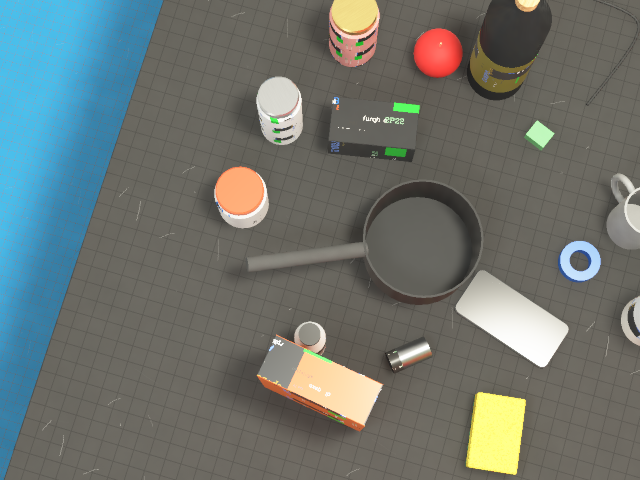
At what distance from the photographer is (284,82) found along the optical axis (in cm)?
173.5

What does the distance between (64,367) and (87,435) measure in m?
0.105

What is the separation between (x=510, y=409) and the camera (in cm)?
176.4

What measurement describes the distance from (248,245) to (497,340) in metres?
0.392

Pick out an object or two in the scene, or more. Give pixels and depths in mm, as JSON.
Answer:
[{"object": "pot", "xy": [406, 243], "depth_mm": 1842}, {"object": "block", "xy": [539, 135], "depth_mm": 1857}]

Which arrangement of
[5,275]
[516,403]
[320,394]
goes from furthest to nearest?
1. [5,275]
2. [516,403]
3. [320,394]

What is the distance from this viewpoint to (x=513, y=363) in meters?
1.813

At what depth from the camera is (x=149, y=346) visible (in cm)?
182.0

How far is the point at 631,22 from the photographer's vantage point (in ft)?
6.262

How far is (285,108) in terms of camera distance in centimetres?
172.8

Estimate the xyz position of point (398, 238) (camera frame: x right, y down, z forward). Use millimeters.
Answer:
(117, -2, 1844)

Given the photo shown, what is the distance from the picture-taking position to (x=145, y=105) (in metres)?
1.887

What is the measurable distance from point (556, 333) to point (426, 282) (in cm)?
20.3

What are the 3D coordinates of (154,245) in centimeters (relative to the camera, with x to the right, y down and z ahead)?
(-24.6, 0.8, 184.7)

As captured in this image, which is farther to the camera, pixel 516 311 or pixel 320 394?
pixel 516 311

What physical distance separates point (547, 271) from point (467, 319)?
14.1 cm

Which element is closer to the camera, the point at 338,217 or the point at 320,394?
the point at 320,394

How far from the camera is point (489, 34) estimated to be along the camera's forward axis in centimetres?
167.1
